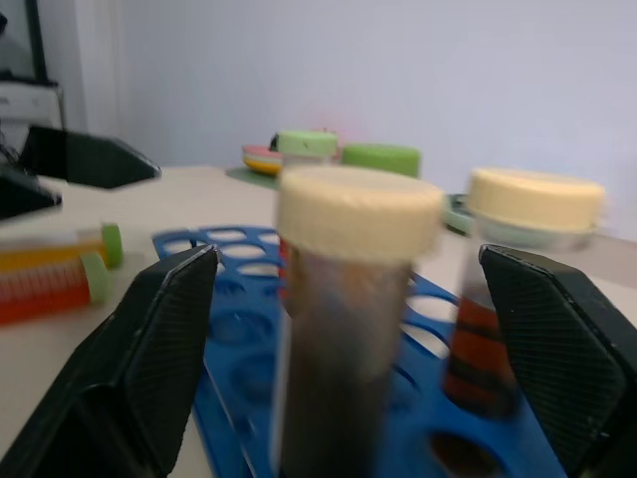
Query: what is distance of the spot at column 379, row 325 to the camera
In centimeters, please.
Result: 8.5
Query: closest to cam between the spot at column 80, row 278 and the spot at column 557, row 406?
Result: spot at column 557, row 406
Query: the depth at the spot at column 115, row 181? In centimeters, please.
Result: 21.0
Query: i need the depth for the spot at column 33, row 141
In centimeters, please.
Result: 20.4
